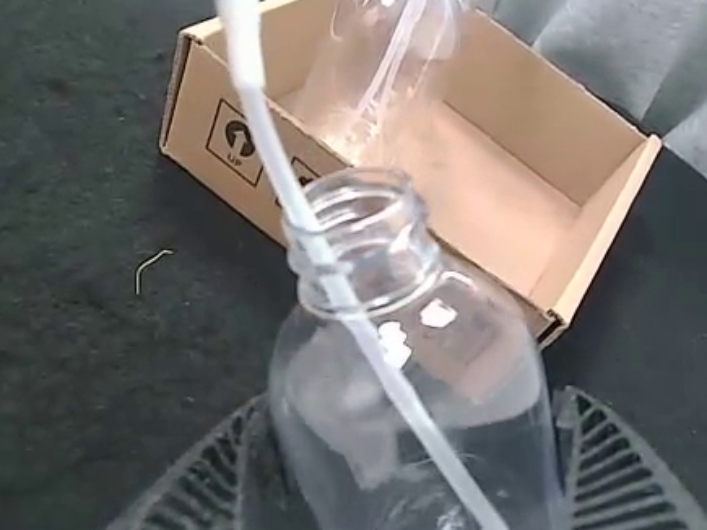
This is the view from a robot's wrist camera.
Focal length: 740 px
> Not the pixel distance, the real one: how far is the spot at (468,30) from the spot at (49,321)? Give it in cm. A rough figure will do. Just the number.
22
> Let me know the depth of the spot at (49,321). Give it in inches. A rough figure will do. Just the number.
8
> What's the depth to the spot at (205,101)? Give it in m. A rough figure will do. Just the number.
0.25
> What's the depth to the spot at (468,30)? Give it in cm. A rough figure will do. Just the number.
33
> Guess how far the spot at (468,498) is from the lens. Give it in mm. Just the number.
113
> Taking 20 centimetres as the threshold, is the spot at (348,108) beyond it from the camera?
Yep
